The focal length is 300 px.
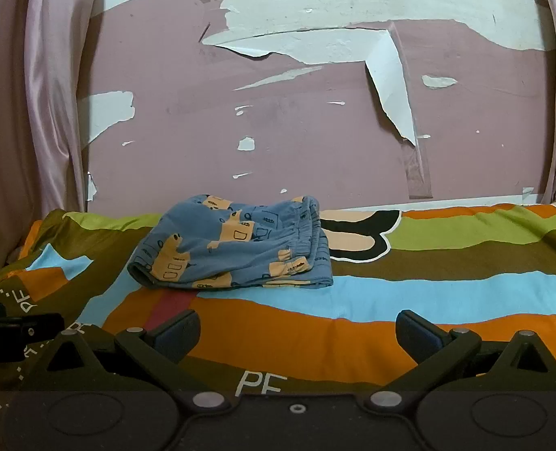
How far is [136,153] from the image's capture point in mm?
493

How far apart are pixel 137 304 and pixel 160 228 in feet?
0.331

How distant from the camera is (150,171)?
1.652 ft

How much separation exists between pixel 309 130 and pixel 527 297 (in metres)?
0.383

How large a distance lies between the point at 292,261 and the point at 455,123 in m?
0.382

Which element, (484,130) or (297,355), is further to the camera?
(484,130)

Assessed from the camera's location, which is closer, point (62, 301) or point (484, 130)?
point (62, 301)

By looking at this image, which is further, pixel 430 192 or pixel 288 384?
pixel 430 192

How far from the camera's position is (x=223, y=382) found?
0.644 ft

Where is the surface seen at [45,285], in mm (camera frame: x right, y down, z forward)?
(-299, 72, 298)

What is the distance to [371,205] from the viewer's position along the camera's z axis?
0.500 metres

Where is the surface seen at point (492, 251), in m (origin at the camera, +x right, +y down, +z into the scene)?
(0.252, 0.028, 0.292)

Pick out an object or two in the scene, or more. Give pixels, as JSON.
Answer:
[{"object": "curtains", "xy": [32, 95]}]

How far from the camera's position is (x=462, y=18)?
14.21 inches

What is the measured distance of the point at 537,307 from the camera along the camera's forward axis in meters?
0.199

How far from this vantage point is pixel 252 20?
0.402 metres

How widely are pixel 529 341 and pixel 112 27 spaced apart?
65.1cm

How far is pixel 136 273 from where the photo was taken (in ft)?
1.008
